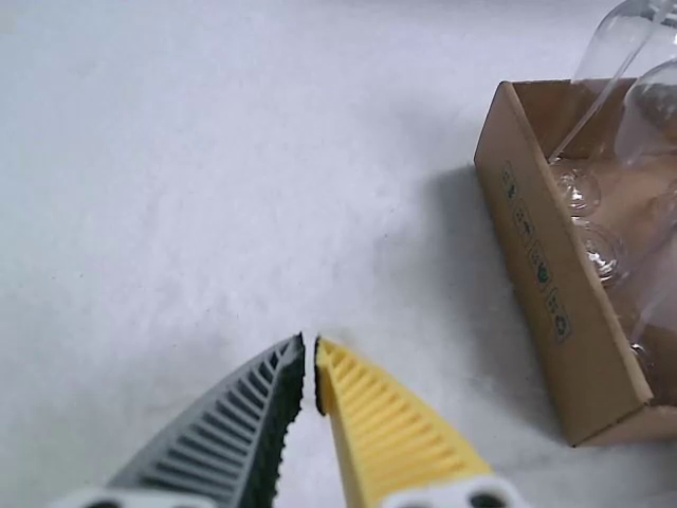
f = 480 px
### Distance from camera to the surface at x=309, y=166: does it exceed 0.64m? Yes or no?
No

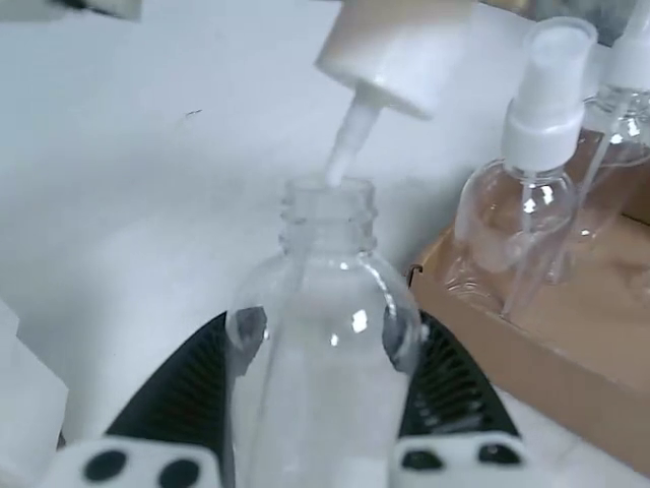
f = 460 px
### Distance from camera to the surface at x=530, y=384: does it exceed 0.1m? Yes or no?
Yes

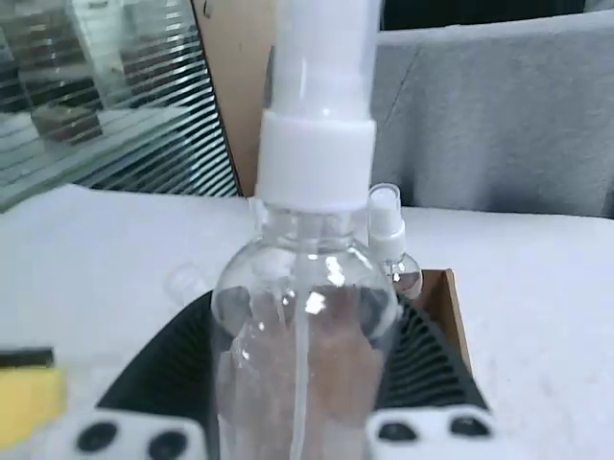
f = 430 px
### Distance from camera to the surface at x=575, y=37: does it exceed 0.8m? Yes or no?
No

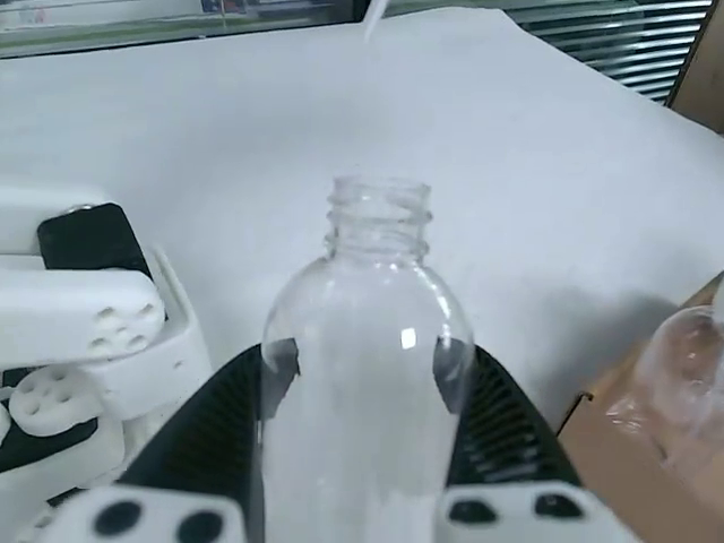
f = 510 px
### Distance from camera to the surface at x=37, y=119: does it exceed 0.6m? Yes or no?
No

